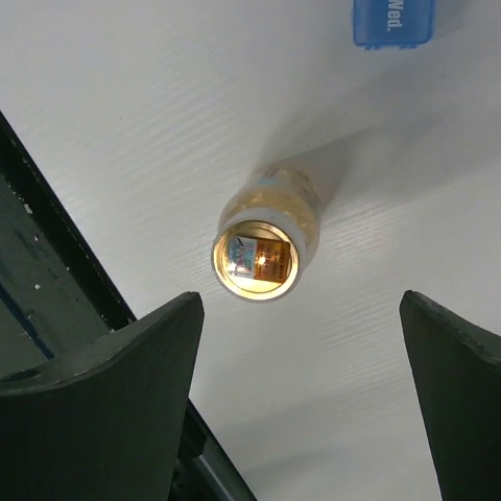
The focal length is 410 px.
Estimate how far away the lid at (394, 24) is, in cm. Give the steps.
True size: about 3.9 cm
Endpoints: (353, 24), (432, 24)
Size in pixels = 432 - 353 = 79 px
Depth = focal length * true size / size in pixels = 410 * 3.9 / 79 = 20.2 cm
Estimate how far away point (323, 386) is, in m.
0.308
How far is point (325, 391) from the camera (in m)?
0.310
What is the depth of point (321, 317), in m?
0.287
